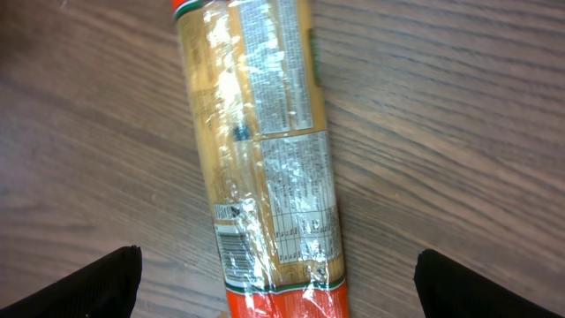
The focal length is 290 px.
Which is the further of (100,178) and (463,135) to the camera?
(100,178)

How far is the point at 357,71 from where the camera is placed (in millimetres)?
186

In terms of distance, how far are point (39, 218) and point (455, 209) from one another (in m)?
0.32

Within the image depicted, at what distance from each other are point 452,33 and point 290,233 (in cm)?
15.9

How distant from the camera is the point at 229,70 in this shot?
0.16 m

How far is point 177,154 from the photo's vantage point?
210 mm

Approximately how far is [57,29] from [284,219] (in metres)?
0.21

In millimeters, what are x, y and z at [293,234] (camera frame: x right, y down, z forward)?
(8, 48, 177)

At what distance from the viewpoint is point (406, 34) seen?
179 millimetres

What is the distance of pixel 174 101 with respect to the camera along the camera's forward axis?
0.20 metres

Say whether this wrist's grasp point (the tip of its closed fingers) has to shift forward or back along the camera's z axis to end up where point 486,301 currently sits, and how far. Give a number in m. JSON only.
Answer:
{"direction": "back", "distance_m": 0.032}

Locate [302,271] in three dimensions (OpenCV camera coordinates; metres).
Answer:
(0.014, 0.072, 0.182)

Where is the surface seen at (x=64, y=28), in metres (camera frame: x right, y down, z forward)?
(-0.157, -0.094, 0.207)

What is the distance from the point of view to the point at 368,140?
191 millimetres

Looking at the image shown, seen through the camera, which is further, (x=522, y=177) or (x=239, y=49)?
(x=522, y=177)

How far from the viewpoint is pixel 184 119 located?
20.6 centimetres

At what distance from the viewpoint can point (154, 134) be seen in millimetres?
211

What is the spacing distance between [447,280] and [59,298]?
95mm

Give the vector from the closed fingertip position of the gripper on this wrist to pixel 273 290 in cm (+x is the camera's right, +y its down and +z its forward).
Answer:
(-0.4, 5.0, 8.9)

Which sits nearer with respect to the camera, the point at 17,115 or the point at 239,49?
the point at 239,49

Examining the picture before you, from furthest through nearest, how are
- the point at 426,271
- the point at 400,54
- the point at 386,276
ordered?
the point at 386,276, the point at 400,54, the point at 426,271

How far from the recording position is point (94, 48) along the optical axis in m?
0.21

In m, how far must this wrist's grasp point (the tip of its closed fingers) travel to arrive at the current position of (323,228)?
0.09

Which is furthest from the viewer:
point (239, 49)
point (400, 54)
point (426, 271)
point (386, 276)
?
point (386, 276)

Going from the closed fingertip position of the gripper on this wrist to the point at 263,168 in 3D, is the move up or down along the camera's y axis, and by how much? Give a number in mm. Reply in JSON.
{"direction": "up", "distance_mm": 29}

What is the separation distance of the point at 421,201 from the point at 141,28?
0.748 feet

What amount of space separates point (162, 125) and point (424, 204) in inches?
7.55
